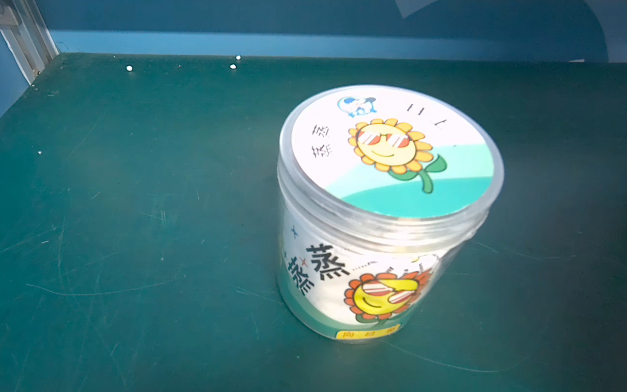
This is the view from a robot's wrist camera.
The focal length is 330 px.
If I'm looking through this camera, how far away is pixel [389, 112]? Give it in metres. Format: JSON
=> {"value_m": 0.144}
In this picture, how far from the camera is pixel [465, 66]? Give it in metres. Format: JSON
=> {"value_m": 0.381}
What's the distance to pixel [205, 388] from the camera position? Give it in metres. Format: JSON
=> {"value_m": 0.137}
